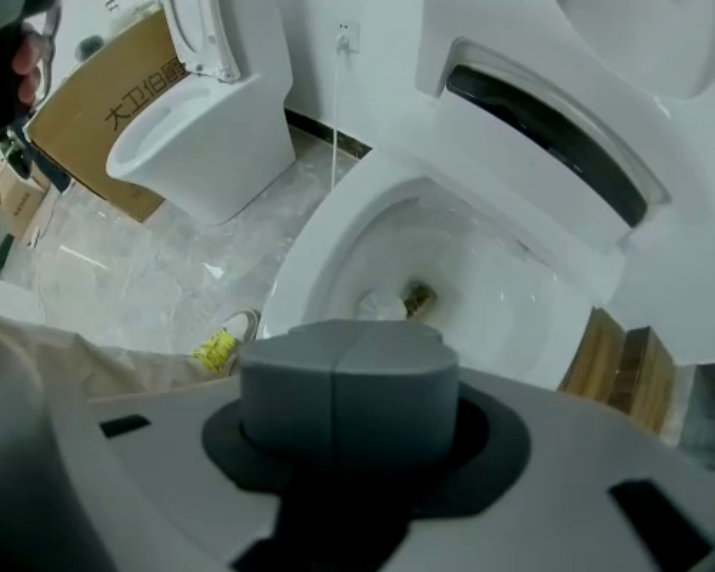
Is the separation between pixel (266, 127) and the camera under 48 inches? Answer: yes
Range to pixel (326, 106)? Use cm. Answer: around 62.0 centimetres
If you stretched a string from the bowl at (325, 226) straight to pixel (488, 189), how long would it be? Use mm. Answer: around 218 millimetres
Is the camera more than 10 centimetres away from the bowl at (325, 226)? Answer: yes
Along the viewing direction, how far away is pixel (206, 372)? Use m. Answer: around 0.480 metres
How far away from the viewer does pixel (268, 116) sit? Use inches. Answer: around 20.4 inches
